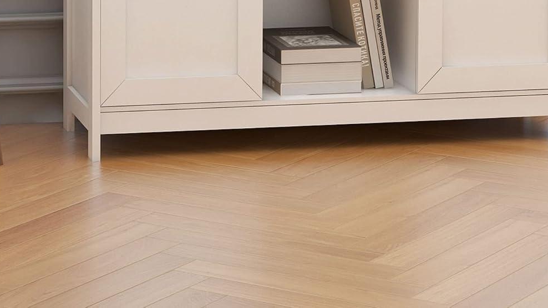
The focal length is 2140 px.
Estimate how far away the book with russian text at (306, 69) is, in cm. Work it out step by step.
Endpoints: (262, 67), (361, 75)
True size: about 25.1 cm
Apparent size = sqrt((361 - 262)^2 + (75 - 67)^2) = 99 px
Depth = focal length * true size / apparent size = 2140 * 25.1 / 99 = 542.6 cm
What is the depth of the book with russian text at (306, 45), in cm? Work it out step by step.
Endpoints: (262, 49), (359, 46)
True size: about 24.6 cm
Apparent size = sqrt((359 - 262)^2 + (49 - 46)^2) = 97 px
Depth = focal length * true size / apparent size = 2140 * 24.6 / 97 = 542.7 cm
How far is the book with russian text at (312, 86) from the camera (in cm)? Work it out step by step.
Endpoints: (264, 83), (361, 90)
True size: about 24.7 cm
Apparent size = sqrt((361 - 264)^2 + (90 - 83)^2) = 97 px
Depth = focal length * true size / apparent size = 2140 * 24.7 / 97 = 544.9 cm
